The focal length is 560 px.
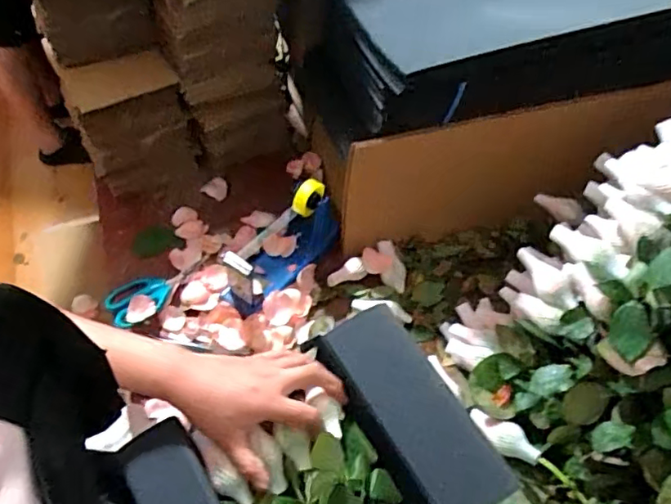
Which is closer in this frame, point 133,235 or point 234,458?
point 234,458

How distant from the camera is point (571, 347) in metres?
0.610

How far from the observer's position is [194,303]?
779 millimetres

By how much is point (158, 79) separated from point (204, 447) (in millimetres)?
531

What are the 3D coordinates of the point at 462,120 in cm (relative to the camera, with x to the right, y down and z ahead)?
(16.6, -17.2, 74.5)

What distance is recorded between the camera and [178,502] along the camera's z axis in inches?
18.61

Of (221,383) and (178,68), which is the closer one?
(221,383)

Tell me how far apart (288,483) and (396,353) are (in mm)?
164

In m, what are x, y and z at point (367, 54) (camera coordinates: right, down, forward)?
(0.037, -0.231, 0.659)

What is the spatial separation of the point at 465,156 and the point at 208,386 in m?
0.504

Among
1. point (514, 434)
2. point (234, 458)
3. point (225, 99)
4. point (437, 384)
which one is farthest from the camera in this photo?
point (225, 99)

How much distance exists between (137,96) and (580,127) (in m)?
0.648

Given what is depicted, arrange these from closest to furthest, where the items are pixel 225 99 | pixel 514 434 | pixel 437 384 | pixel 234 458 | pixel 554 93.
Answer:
1. pixel 234 458
2. pixel 437 384
3. pixel 514 434
4. pixel 554 93
5. pixel 225 99

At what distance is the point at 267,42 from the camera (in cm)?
77.1

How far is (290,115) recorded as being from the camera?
1.013 m

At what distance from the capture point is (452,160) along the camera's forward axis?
0.823m

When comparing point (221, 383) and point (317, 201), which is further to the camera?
point (317, 201)

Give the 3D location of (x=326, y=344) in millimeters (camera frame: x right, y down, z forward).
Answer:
(-10, 94, 577)

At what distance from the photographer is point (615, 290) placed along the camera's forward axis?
53.6 cm

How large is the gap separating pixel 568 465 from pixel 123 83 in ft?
2.454

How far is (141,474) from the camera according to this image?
0.479m

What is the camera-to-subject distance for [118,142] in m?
0.839

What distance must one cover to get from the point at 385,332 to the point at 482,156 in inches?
14.38
